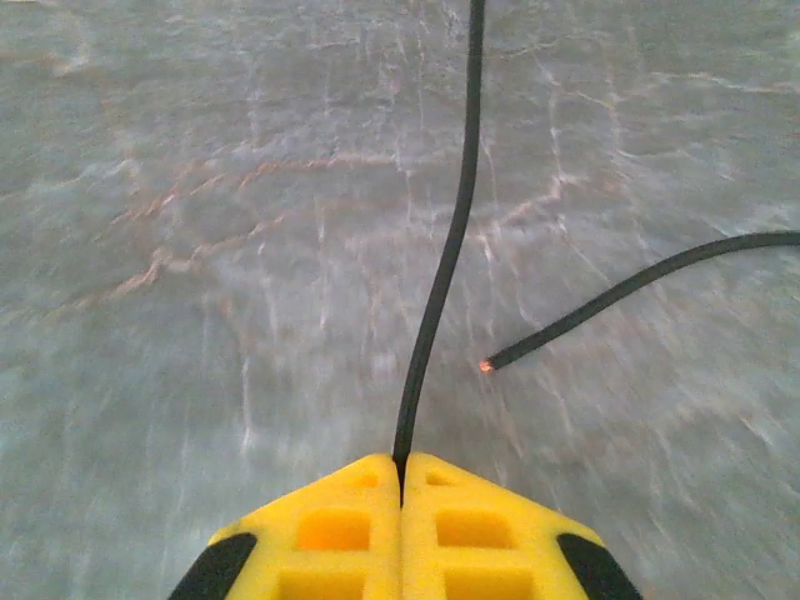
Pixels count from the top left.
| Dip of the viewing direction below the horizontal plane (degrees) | 80 |
